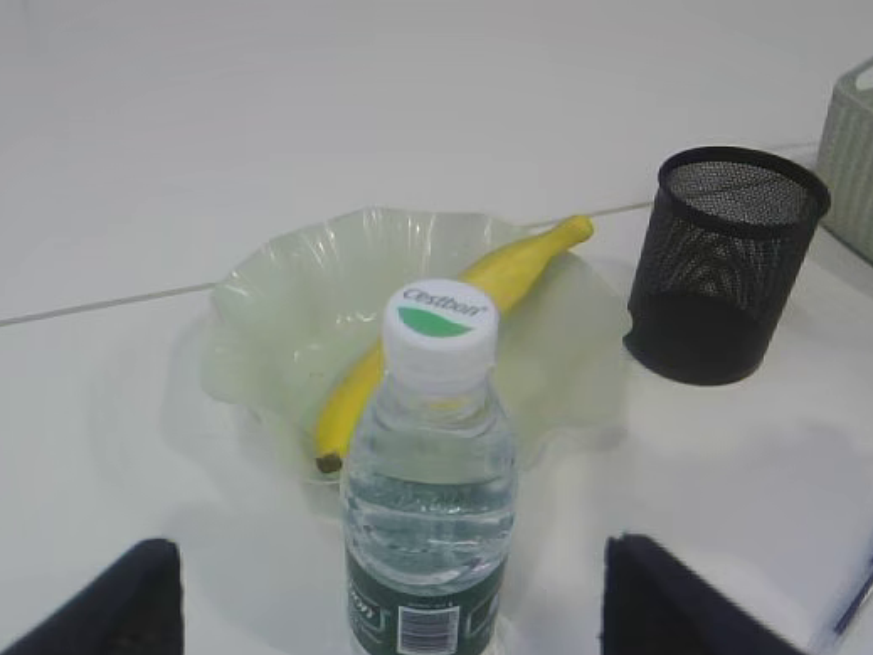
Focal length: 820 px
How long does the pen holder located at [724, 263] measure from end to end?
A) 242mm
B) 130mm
B
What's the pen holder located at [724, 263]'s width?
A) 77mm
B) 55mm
A
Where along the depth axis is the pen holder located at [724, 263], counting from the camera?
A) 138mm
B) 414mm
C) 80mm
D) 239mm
B
